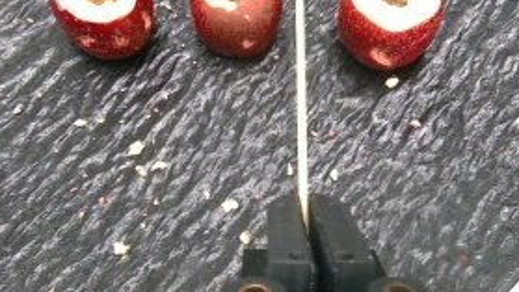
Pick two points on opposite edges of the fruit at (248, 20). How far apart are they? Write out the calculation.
True size ~ 2.6 cm
Opposite edges: (194, 20), (279, 20)
Apparent size = 279 - 194 = 85 px
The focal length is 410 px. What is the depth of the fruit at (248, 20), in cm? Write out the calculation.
Distance from the camera = focal length * true size / apparent size = 410 * 2.6 / 85 = 12.5 cm
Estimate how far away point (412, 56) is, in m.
0.123
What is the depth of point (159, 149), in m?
0.126
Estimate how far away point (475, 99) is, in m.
0.124
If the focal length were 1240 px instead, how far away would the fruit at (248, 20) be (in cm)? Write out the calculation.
Distance from the camera = focal length * true size / apparent size = 1240 * 2.6 / 85 = 37.9 cm
